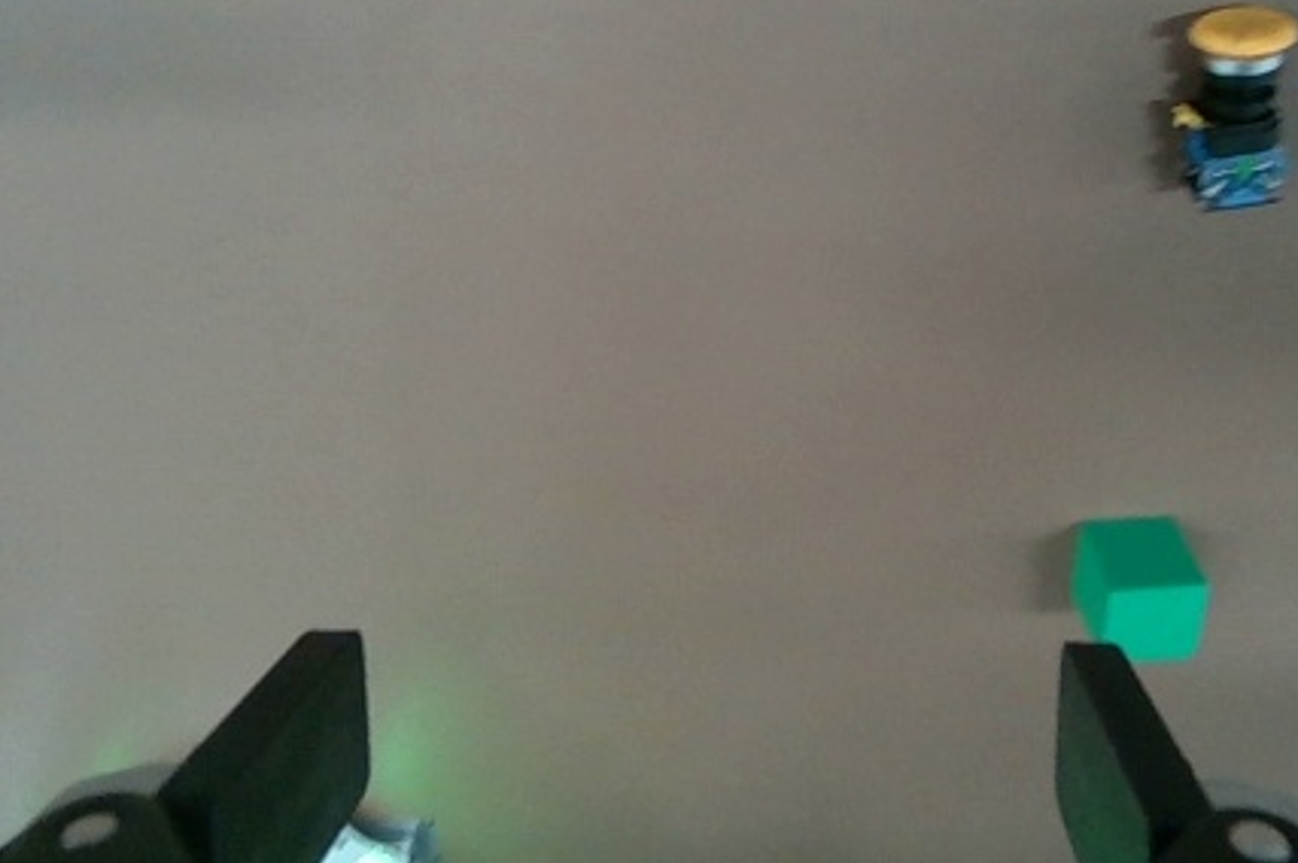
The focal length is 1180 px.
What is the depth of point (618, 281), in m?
0.52
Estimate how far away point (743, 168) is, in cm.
49.4
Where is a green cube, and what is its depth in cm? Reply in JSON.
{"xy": [1138, 581], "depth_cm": 56.4}
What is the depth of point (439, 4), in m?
0.45
